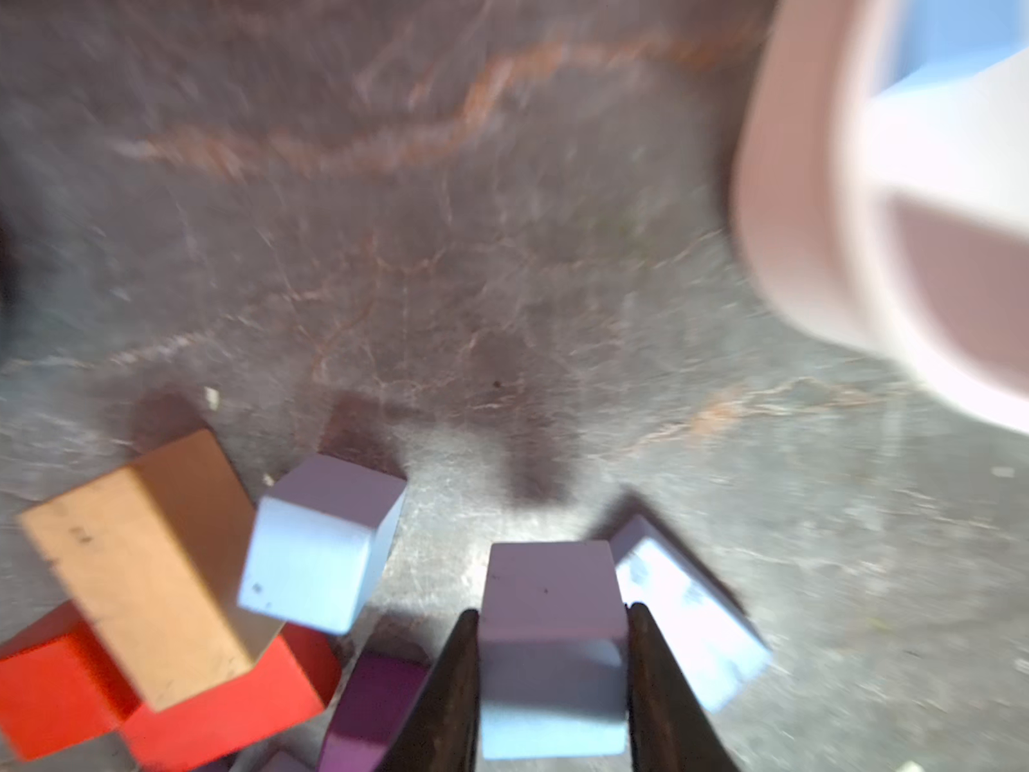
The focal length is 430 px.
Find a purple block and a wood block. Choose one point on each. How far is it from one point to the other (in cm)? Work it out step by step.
Purple block: at (383, 684), depth ≈ 13.9 cm
Wood block: at (143, 540), depth ≈ 10.7 cm
Offset in the image plane ≈ 7.2 cm
Depth offset = 13.9 − 10.7 = 3.2 cm
Straight-line distance = √(offset in the image plane² + depth offset²) = √(7.2² + 3.2²) = 7.9 cm
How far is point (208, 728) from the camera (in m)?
0.134
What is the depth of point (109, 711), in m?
0.116
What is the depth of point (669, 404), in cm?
14.0
